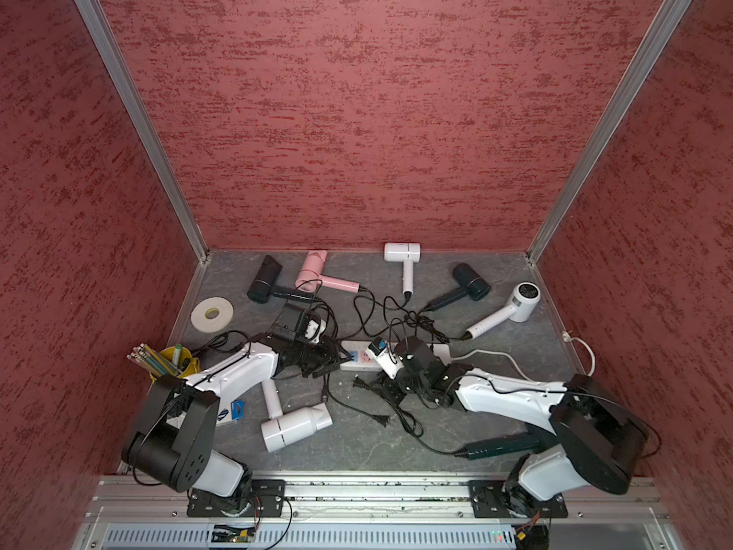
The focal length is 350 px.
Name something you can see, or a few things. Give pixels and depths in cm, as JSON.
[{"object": "black hair dryer", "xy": [262, 288], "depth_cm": 106.6}, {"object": "white square hair dryer", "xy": [408, 253], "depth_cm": 115.5}, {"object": "aluminium front rail", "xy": [334, 512], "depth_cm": 74.3}, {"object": "white tape roll", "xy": [211, 314], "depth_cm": 105.8}, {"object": "white hair dryer front", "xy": [282, 429], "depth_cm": 78.8}]
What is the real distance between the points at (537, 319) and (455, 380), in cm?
57.7
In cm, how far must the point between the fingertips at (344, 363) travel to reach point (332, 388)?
9.6
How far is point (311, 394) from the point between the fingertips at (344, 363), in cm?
12.8
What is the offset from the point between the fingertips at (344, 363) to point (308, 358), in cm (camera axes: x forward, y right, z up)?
-10.6, -7.7, 3.4
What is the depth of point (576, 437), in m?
0.44
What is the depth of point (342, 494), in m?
0.77
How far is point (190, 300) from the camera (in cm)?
114.6
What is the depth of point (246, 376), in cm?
56.0
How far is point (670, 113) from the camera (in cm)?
74.0
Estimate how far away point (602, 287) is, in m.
0.94
